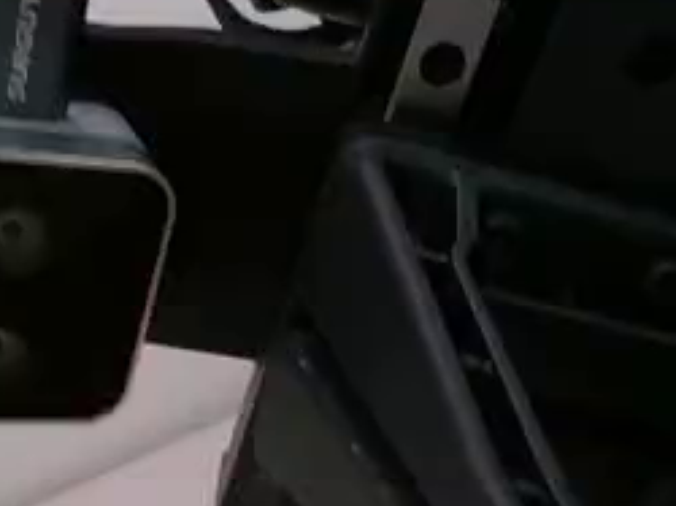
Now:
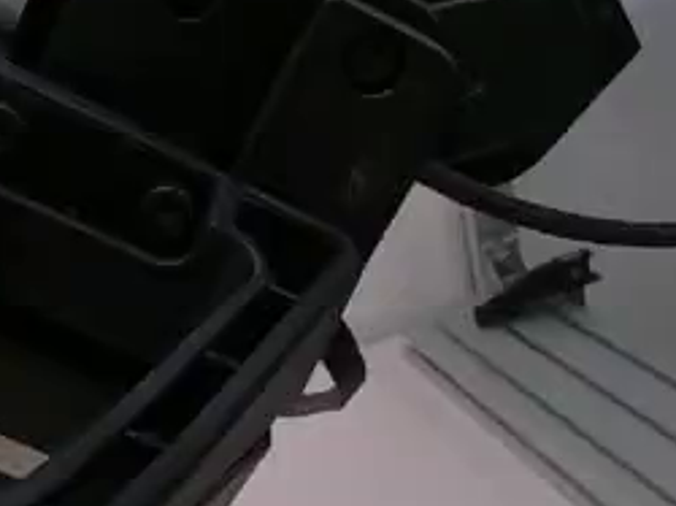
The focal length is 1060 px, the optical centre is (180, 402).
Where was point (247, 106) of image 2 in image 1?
moved
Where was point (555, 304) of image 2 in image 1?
out of view
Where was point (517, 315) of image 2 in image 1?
out of view
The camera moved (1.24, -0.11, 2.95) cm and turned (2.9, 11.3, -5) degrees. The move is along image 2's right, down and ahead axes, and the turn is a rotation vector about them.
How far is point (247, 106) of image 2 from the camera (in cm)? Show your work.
Same point in image 1: it moved, so can't triangulate
Depth by eye ≈ 13.8 cm
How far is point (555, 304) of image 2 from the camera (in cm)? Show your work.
Same point in image 1: out of view, so can't triangulate
Depth by eye ≈ 86.9 cm
